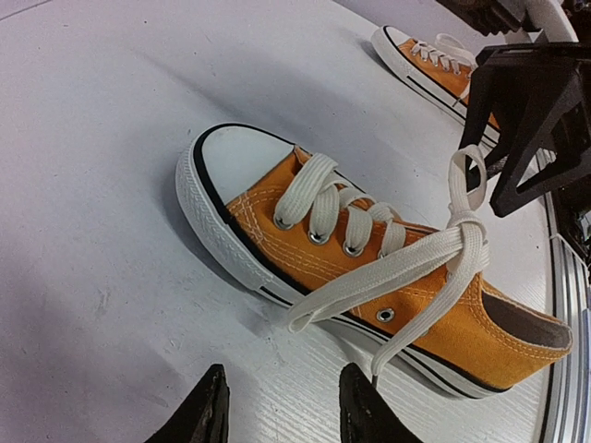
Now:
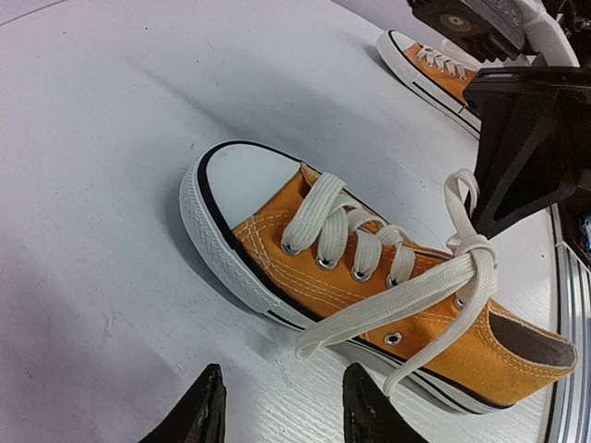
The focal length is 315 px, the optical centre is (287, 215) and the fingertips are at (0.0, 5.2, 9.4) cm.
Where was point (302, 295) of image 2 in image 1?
[294, 269]
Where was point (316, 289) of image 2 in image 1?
[308, 263]
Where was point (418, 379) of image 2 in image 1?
[411, 360]
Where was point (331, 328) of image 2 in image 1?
[322, 298]
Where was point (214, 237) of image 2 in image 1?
[209, 213]
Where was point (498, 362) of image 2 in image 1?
[491, 341]
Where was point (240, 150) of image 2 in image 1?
[235, 132]
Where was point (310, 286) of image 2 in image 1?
[302, 260]
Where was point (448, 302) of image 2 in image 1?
[440, 277]
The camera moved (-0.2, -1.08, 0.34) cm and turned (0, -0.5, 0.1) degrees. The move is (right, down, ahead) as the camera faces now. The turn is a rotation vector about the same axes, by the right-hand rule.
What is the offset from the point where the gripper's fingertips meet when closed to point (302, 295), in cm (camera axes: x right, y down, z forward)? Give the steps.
Match in image 1: (294, 269)
Lens distortion: small
Corrected for the turn = (294, 269) rotated by (0, 0.5, -0.1) degrees = (297, 269)
Disparity in y = 269 − 295 = -26 px
Pixels from centre = 269 − 215 = 54 px
Depth = (focal length × move down − pixels from centre × move ahead) ÷ disparity = (315 × (-1.08) − 54 × 0.34) ÷ (-26) = (-340.2 − 18.36) ÷ (-26) = -358.56 ÷ (-26) = 13.8 cm
Right of the camera = (x − centre x) × depth ÷ focal length = (302 − 287) × 13.8 ÷ 315 = 0.7 cm
Down from the camera = (y − centre y) × depth ÷ focal length = (295 − 215) × 13.8 ÷ 315 = 3.5 cm
From the fingertips = (right, down, depth) − fingertips = (0.7, 3.5, 13.8) − (0.0, 5.2, 9.4) = (0.7, -1.7, 4.4) cm
If I closed now, would that point be between the fingertips? no
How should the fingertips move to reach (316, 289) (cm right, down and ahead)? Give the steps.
Match in image 1: (308, 263)
Lens distortion: small
Corrected for the turn = (308, 263) rotated by (0, 0.5, -0.1) degrees = (311, 263)
Disparity in y = 263 − 289 = -26 px
Pixels from centre = 263 − 215 = 48 px
Depth = (focal length × move down − pixels from centre × move ahead) ÷ disparity = (315 × (-1.08) − 48 × 0.34) ÷ (-26) = (-340.2 − 16.32) ÷ (-26) = -356.52 ÷ (-26) = 13.7 cm
Right of the camera = (x − centre x) × depth ÷ focal length = (316 − 287) × 13.7 ÷ 315 = 1.3 cm
Down from the camera = (y − centre y) × depth ÷ focal length = (289 − 215) × 13.7 ÷ 315 = 3.2 cm
From the fingertips = (right, down, depth) − fingertips = (1.3, 3.2, 13.7) − (0.0, 5.2, 9.4) = (1.3, -2.0, 4.3) cm
If I closed now, would that point be between the fingertips? no
